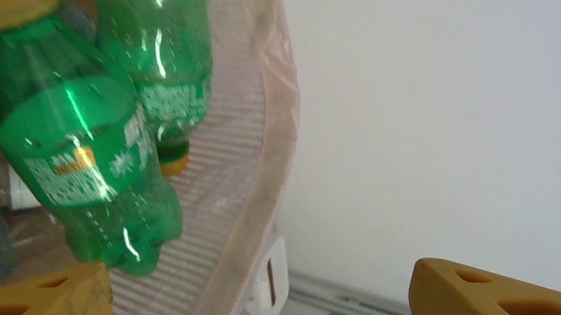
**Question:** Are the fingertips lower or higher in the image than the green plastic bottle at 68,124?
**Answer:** lower

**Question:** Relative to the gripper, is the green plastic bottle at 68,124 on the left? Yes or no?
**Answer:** yes

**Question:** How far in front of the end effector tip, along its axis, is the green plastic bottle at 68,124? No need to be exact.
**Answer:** approximately 7 centimeters

